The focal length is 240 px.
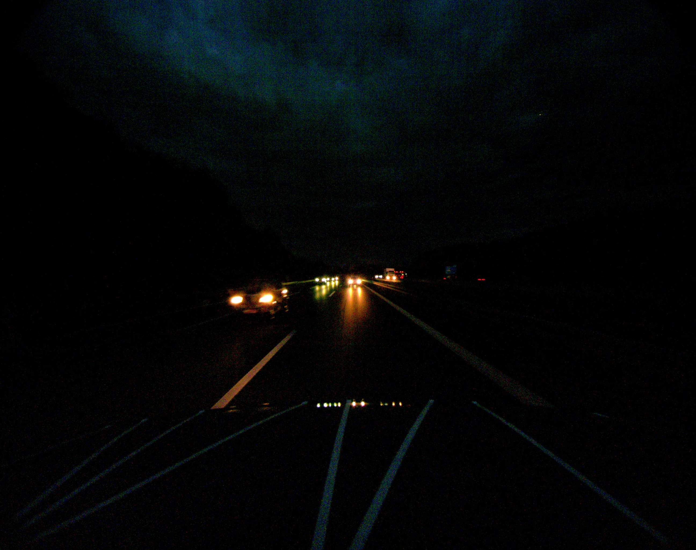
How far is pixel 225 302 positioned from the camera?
1707 cm

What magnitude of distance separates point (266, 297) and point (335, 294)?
12564mm

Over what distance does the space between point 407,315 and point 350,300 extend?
651cm

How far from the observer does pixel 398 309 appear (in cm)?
1139

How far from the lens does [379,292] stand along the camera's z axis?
21640 millimetres

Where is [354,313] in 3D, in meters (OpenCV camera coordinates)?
(0.20, 1.54, 10.47)

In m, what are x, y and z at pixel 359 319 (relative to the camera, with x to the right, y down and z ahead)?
(0.40, 1.57, 9.15)

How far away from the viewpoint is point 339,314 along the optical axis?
10418mm

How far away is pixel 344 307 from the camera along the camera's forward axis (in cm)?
1264

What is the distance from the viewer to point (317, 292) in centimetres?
2519

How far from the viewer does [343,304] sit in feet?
44.9

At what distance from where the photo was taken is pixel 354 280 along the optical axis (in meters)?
39.6

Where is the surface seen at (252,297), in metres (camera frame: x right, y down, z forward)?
(-3.53, 0.71, 8.88)

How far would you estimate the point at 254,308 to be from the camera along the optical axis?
8.52 meters
